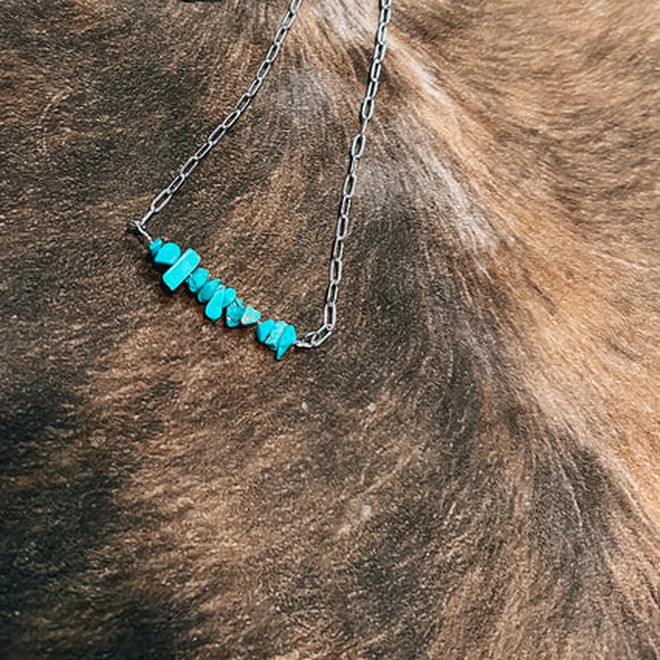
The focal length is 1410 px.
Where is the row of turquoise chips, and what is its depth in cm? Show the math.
Pixel: (217, 295)
Edge pixels: (149, 247), (288, 347)
Span in the image = √((288 − 149)² + (347 − 247)²) = 171 px
True span ≈ 4.6 cm
Depth = focal length × true span / span in the image = 1410 × 4.6 / 171 = 37.9 cm
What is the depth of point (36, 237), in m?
0.373
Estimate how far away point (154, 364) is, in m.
0.365
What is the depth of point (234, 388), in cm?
36.8
